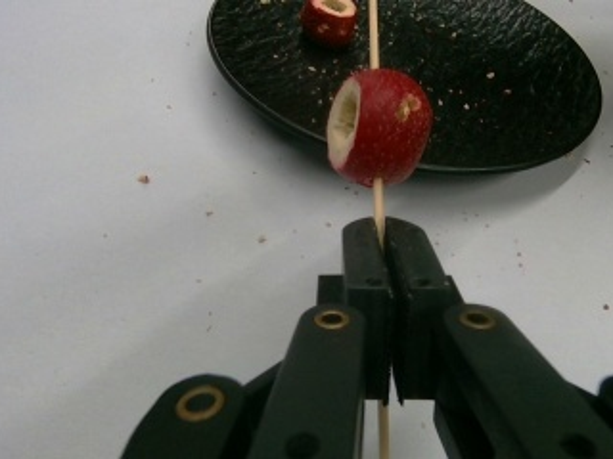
For the black round plate at pixel (499, 65) to get to the red cored fruit at pixel (380, 115), it must be dragged across the image to the left.
toward the black round plate at pixel (499, 65), the camera-relative depth direction for the red cored fruit at pixel (380, 115): farther
